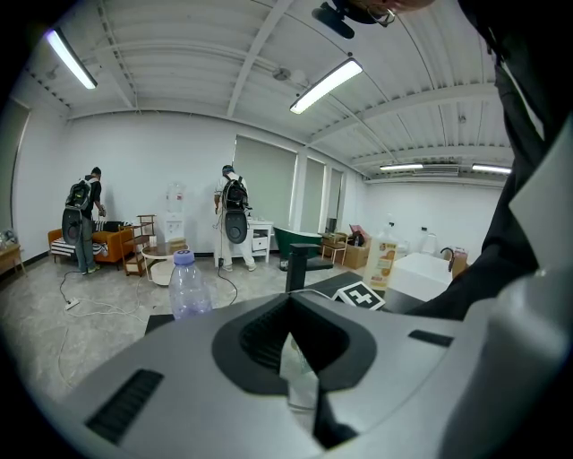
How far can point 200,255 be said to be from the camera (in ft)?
7.55

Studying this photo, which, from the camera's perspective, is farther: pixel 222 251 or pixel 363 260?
pixel 363 260

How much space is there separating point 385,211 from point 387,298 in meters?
4.96

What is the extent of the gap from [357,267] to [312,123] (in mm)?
3200

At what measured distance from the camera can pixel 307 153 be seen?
10.569 feet

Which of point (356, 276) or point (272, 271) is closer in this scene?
point (356, 276)

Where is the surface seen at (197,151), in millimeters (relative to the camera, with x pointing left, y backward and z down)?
(1657, -2009, -1432)

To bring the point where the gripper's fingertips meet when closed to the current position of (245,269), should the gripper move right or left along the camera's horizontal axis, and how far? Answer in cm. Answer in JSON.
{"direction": "left", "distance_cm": 69.8}

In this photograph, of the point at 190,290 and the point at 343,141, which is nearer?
the point at 190,290

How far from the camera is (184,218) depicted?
2082 mm

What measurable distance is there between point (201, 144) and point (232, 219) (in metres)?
1.66

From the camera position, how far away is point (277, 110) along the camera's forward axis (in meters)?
2.02

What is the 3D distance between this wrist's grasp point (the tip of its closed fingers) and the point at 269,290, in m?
1.73

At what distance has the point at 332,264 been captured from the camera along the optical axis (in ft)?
1.39

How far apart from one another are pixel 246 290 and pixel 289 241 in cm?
129.4

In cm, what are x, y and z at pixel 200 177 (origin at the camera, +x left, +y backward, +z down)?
(159.8, -213.2, -92.9)

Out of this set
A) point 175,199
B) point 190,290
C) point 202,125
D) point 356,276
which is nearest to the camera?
point 190,290

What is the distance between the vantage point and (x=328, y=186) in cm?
374.1

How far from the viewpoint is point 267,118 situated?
2.29 meters

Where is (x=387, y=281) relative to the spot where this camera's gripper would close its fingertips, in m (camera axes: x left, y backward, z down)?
(-0.388, -0.332, 0.155)

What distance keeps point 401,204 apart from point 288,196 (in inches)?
149.73

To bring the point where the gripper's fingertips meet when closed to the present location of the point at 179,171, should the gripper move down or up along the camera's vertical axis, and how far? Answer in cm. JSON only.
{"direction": "up", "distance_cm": 106.6}

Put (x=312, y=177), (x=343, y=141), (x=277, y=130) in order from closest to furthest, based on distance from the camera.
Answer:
(x=277, y=130) < (x=343, y=141) < (x=312, y=177)

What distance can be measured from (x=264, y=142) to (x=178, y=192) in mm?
2047

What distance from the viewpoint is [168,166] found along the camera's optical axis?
178.1 centimetres

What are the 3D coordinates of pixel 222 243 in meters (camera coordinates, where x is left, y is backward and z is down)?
(1.004, -1.960, 0.230)

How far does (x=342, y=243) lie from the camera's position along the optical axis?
119.50 inches
